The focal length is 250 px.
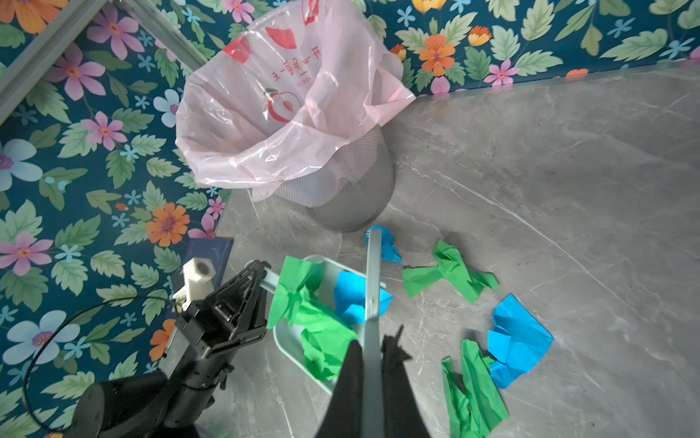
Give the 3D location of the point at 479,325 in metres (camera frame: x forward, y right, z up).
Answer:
(0.363, 0.167, -0.158)

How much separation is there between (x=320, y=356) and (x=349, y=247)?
224mm

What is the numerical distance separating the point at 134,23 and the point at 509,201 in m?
0.859

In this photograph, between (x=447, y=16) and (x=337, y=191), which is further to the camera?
(x=447, y=16)

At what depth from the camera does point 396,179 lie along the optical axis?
20.17 inches

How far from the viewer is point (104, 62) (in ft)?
1.680

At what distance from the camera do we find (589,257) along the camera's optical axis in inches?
13.60

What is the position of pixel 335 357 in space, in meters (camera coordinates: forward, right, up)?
(0.283, -0.035, -0.158)

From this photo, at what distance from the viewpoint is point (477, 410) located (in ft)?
1.020

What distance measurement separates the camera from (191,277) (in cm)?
34.5

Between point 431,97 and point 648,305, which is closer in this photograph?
point 648,305

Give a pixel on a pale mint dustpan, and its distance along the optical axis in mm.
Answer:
(288,341), 311 mm

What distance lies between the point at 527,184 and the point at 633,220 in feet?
0.448

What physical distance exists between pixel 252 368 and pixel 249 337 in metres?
0.197

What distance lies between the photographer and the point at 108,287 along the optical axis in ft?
1.760

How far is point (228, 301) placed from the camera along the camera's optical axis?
0.322 m

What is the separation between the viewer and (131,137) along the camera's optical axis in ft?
1.822

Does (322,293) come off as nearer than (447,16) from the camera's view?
Yes
